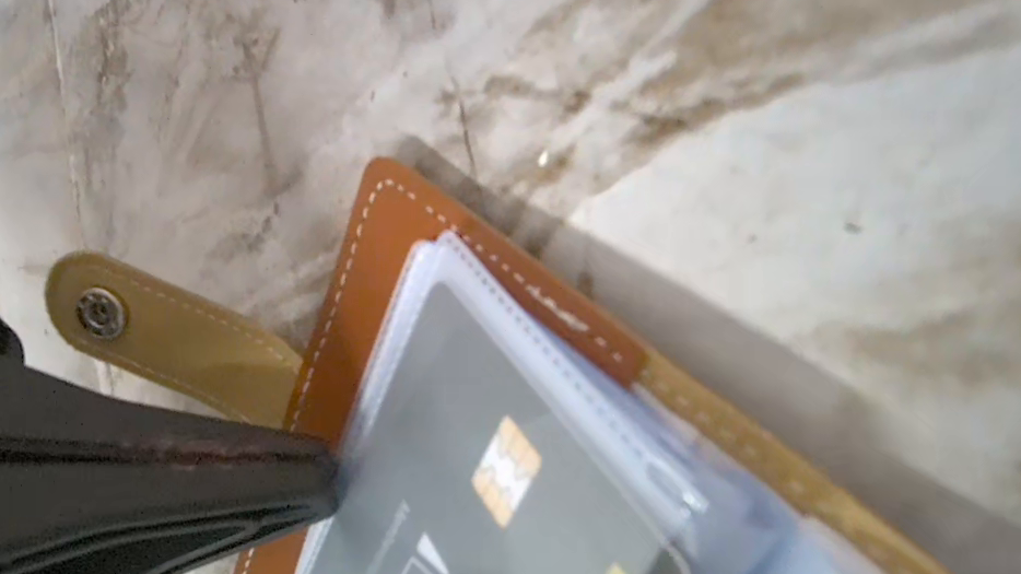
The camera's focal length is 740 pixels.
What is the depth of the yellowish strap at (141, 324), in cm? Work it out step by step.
Actual size ≈ 4.7 cm
Edge pixels: (47, 283), (290, 390)
Size in pixels = √((290 - 47)² + (390 - 283)²) = 266 px
Distance from the camera = focal length · actual size / size in pixels = 740 · 4.7 / 266 = 13.1 cm
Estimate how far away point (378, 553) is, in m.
0.114
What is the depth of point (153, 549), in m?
0.126
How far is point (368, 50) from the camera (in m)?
0.126
